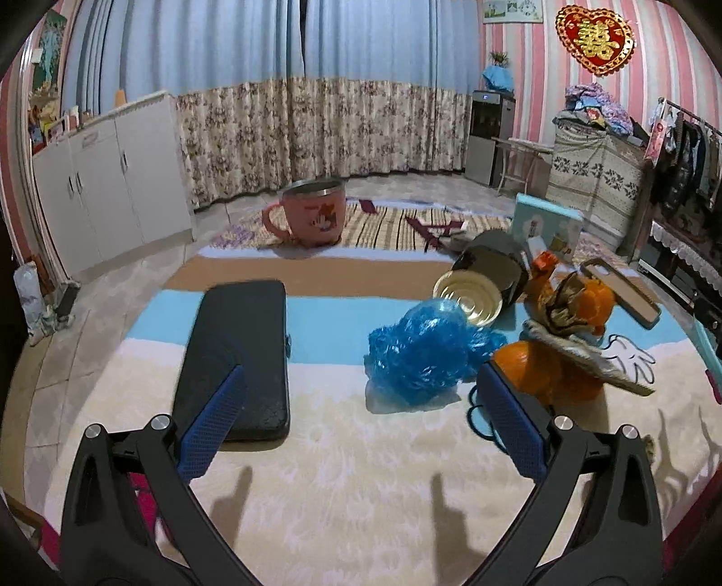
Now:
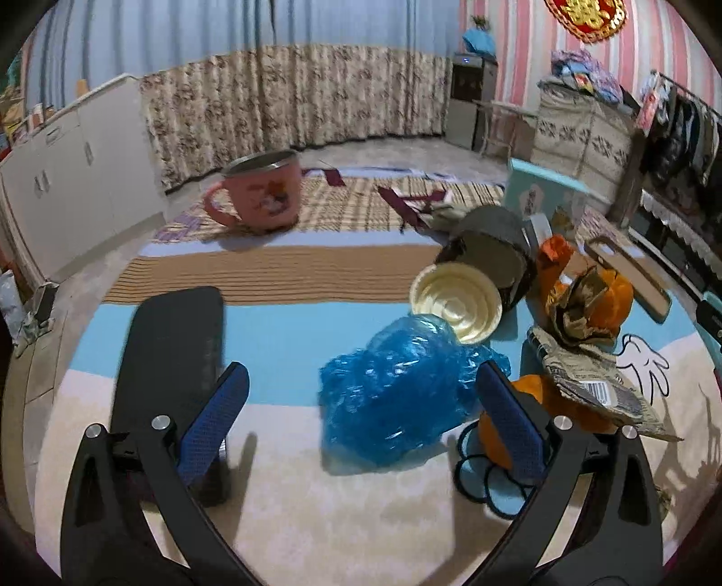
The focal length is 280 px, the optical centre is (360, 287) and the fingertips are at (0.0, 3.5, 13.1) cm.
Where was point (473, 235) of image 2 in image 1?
[479, 249]
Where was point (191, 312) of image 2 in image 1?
[257, 299]
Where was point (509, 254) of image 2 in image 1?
[508, 263]
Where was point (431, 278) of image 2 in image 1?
[448, 282]
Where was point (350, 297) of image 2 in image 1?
[386, 294]
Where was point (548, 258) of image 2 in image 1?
[539, 267]
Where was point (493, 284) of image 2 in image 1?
[496, 287]
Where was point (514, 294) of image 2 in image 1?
[512, 294]
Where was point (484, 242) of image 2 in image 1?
[489, 255]
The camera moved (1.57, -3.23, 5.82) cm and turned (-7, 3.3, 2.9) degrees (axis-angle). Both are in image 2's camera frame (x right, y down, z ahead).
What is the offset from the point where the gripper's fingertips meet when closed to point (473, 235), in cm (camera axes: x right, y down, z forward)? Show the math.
Same point in image 1: (479, 249)
Lens distortion: small
With the camera's turn undone = (479, 249) rotated by (7, -3.3, -2.9) degrees = (460, 209)
Shift in y = 209 − 235 = -26 px
Pixels from centre = 209 − 287 = -78 px
Depth = (focal length × move down − pixels from centre × move ahead) ÷ shift = (280 × (-3.23) − (-78) × 5.82) ÷ (-26) = (-904.4 − (-453.96)) ÷ (-26) = -450.44 ÷ (-26) = 17.3 cm
Right of the camera ≈ 7.5 cm
Down from the camera ≈ -3.5 cm
Offset = (right, down, depth) − fingertips = (7.5, -3.5, 17.3) − (0.0, 3.5, 13.1) = (7.5, -7.0, 4.2) cm
Is that point where the fingertips would close? no
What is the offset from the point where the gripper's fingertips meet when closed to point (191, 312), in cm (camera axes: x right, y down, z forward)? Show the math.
Same point in image 1: (257, 299)
Lens distortion: too large to triangulate
Estimated depth ≈ 16.7 cm
Right of the camera ≈ -11.7 cm
Down from the camera ≈ 1.8 cm
Offset = (right, down, depth) − fingertips = (-11.7, 1.8, 16.7) − (0.0, 3.5, 13.1) = (-11.7, -1.7, 3.6) cm
Is that point where the fingertips would close? no
